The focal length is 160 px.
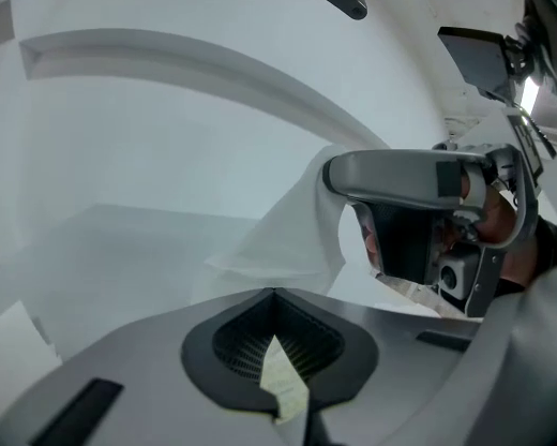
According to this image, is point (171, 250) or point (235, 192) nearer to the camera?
point (171, 250)

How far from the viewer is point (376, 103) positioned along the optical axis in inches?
35.60

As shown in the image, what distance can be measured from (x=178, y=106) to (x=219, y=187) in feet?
1.419

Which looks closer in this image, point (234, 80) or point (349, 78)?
point (234, 80)

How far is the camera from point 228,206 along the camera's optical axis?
82.2 centimetres

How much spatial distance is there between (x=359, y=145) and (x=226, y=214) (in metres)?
1.137

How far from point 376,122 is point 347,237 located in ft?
3.143

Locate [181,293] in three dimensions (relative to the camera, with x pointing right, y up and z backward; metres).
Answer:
(-0.211, -0.158, -0.311)

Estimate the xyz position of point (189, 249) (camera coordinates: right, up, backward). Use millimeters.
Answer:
(-276, -85, -460)

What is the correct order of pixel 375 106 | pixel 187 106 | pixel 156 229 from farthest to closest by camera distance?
pixel 375 106 → pixel 187 106 → pixel 156 229

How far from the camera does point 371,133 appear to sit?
3.235ft

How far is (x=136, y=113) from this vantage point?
0.468 metres

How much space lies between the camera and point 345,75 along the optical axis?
0.713 meters

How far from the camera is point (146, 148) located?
546mm

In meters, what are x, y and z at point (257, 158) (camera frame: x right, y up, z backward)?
(-0.110, 0.344, -0.810)

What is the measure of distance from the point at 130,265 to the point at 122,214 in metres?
0.349

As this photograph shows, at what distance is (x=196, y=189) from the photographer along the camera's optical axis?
28.22 inches

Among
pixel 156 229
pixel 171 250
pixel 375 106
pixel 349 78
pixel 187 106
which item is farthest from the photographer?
pixel 375 106

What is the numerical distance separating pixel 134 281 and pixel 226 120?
2.450 feet

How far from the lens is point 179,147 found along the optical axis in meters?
0.617

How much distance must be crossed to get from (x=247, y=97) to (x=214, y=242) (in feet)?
2.373

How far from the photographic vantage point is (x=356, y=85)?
772 mm

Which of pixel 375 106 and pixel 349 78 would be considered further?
pixel 375 106
